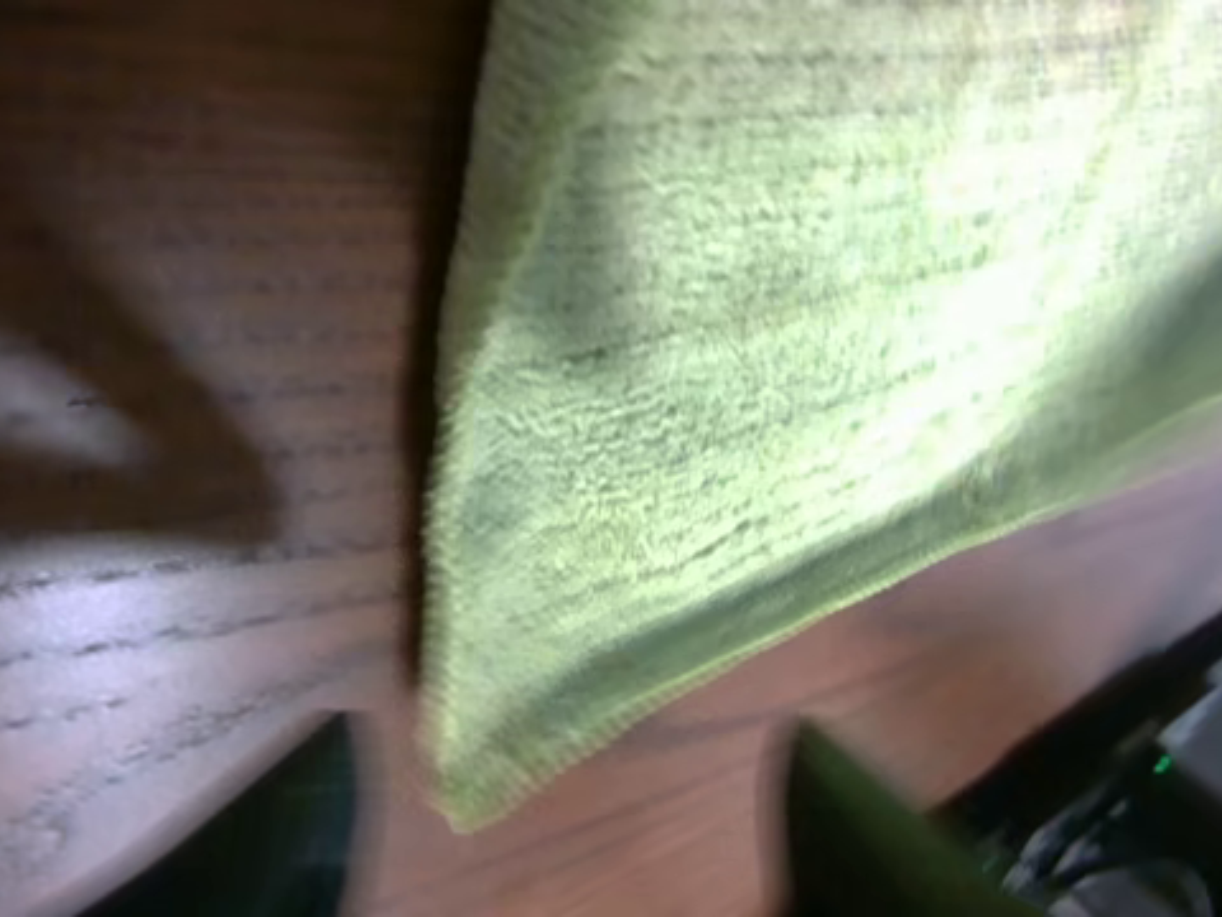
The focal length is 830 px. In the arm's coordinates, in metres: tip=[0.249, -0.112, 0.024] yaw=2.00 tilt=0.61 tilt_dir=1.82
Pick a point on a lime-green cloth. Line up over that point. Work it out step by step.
Lime-green cloth: at (887, 240)
Going straight down, the gripper lands at: (403, 566)
Offset right in the image ≈ 0.088 m
Offset up in the image ≈ 0.038 m
Image right, in the arm's axes = (cos(yaw), sin(yaw)) = (cos(2.00), sin(2.00)) = (-0.416, 0.909)
Image up, in the arm's axes = (-sin(yaw), cos(yaw)) = (-0.909, -0.416)
Move = offset right · image right + offset up · image up = 0.088 · (-0.416, 0.909) + 0.038 · (-0.909, -0.416) = (-0.071, 0.064) m
Goal = tip + move = (0.249, -0.112) + (-0.071, 0.064) = (0.178, -0.048) m
Distance to move = √((-0.071)² + 0.064²) = 0.096 m
Lined up to begin with (within 0.02 m)? 0.096 ≥ 0.02, so no
